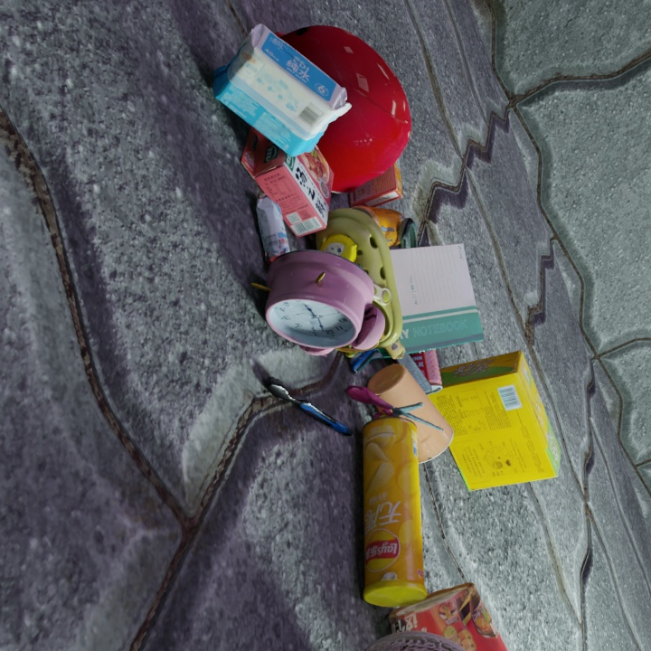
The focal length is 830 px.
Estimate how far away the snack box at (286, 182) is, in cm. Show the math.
Edges: (249, 129), (323, 229)
Actual size across the line of sight ≈ 15.1 cm
Apparent size = sqrt((323 - 249)^2 + (229 - 129)^2) = 124 px
Distance = focal length * actual size / apparent size = 830 * 15.1 / 124 = 101.1 cm
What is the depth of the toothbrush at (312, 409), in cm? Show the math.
Edges: (264, 380), (347, 435)
Actual size across the line of sight ≈ 11.1 cm
Apparent size = sqrt((347 - 264)^2 + (435 - 380)^2) = 100 px
Distance = focal length * actual size / apparent size = 830 * 11.1 / 100 = 92.1 cm
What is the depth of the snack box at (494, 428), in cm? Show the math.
Edges: (471, 361), (517, 483)
Actual size across the line of sight ≈ 21.0 cm
Apparent size = sqrt((517 - 471)^2 + (483 - 361)^2) = 130 px
Distance = focal length * actual size / apparent size = 830 * 21.0 / 130 = 134.1 cm
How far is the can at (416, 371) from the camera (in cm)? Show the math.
Edges: (403, 355), (436, 392)
Actual size across the line of sight ≈ 7.1 cm
Apparent size = sqrt((436 - 403)^2 + (392 - 355)^2) = 50 px
Distance = focal length * actual size / apparent size = 830 * 7.1 / 50 = 117.9 cm
